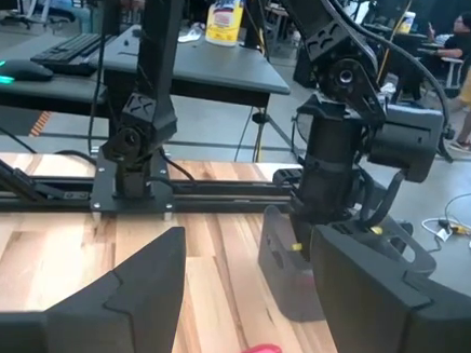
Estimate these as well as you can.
Query: What's the distance to the slim pink marker from the camera position?
Result: 372 mm
Query: Quick one: in the hand's frame, is the slim pink marker up or down from the tool line, and how far?
Result: down by 247 mm
Query: Work out how far left or right the slim pink marker is from the claw.
Result: right by 40 mm
